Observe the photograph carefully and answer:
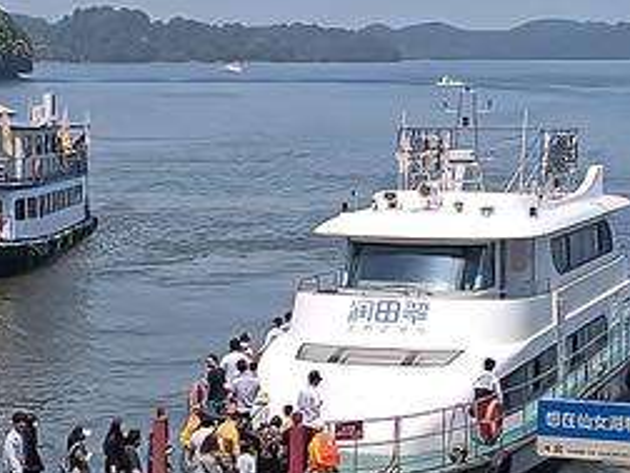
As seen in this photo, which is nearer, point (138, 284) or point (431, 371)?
point (431, 371)

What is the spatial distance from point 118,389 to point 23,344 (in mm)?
7601

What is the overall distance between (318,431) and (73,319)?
104 ft

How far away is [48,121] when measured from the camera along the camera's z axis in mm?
69815

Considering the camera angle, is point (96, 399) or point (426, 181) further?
point (96, 399)

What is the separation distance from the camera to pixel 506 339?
29.9m

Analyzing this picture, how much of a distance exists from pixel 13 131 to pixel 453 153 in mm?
30502

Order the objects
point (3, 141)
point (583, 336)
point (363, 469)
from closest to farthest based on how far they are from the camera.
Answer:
point (363, 469)
point (583, 336)
point (3, 141)

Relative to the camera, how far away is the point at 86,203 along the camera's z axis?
7770 cm

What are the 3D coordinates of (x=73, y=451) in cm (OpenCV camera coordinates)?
(-281, 251, 2389)

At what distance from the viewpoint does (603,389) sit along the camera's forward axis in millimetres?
36225

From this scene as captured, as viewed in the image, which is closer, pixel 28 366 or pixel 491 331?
pixel 491 331

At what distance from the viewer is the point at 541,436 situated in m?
13.4

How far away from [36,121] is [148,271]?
21.0ft

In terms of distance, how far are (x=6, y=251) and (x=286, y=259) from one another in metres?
12.1

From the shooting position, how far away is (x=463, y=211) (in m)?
31.2

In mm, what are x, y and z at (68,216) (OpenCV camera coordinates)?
(-8731, -718, 72729)

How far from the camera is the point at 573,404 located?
1319 centimetres

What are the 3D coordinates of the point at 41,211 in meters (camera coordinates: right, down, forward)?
(-9.01, -0.83, 67.44)

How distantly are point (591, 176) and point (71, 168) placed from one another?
38051 mm

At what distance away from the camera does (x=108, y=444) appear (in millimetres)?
24707

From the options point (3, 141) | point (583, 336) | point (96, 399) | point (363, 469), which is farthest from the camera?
point (3, 141)

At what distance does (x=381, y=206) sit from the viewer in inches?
1251
